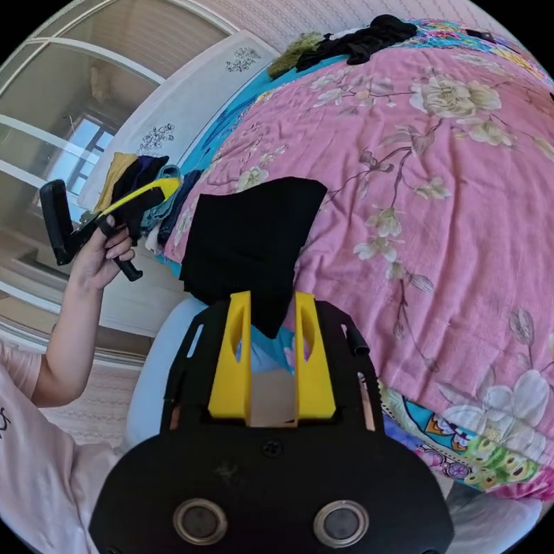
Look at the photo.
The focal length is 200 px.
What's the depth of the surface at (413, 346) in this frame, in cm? 13.4
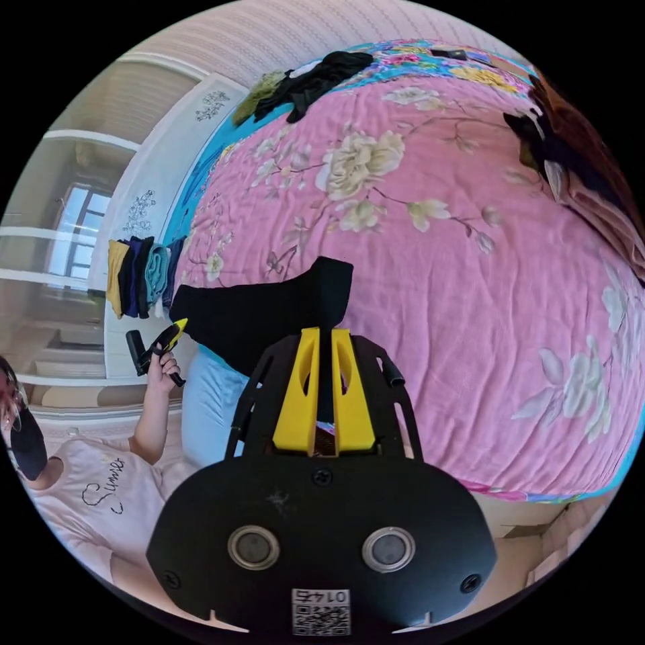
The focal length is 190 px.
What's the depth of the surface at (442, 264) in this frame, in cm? 19.7
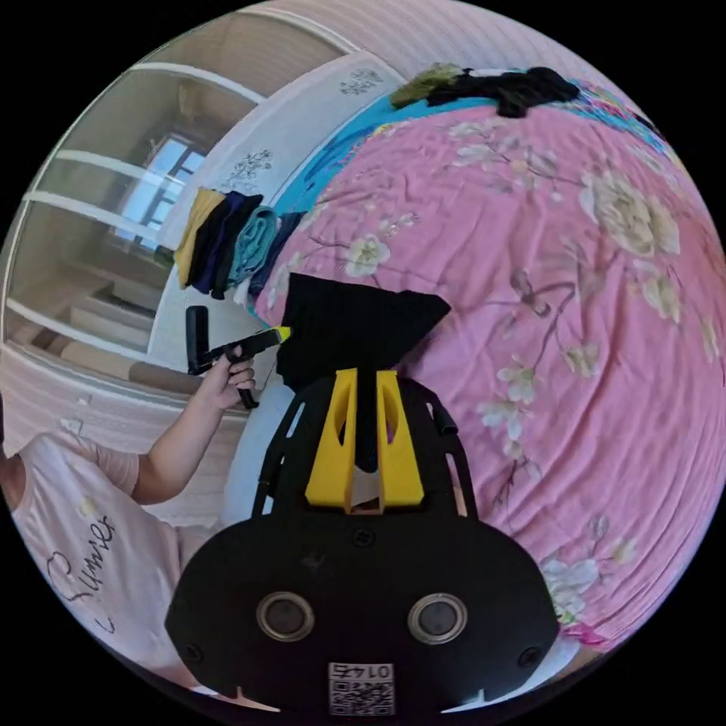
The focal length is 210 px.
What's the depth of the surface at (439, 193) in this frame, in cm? 27.2
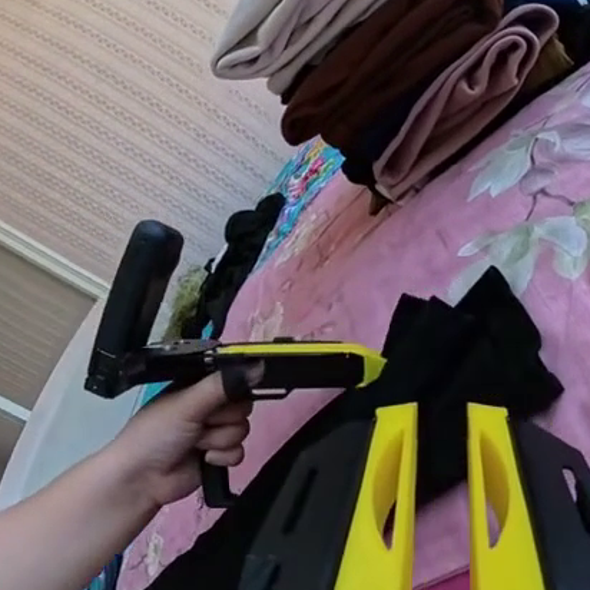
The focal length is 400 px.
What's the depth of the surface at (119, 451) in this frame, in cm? 28.4
